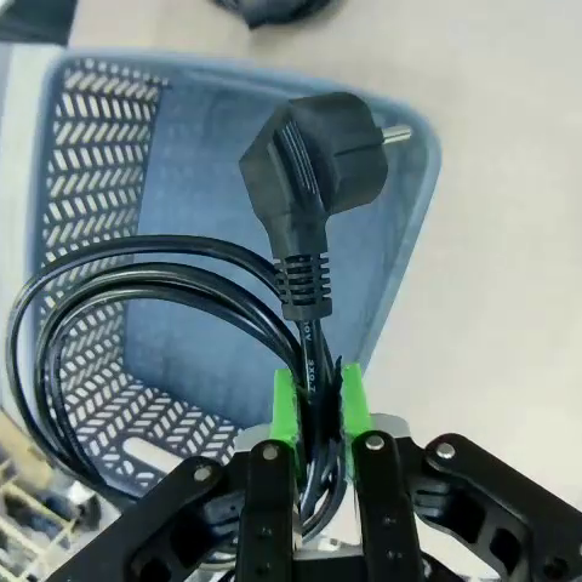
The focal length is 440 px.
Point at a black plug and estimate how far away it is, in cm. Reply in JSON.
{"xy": [315, 164], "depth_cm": 11.4}
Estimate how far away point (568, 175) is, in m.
0.25
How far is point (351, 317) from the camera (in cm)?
33.3
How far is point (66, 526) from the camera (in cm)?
225.1
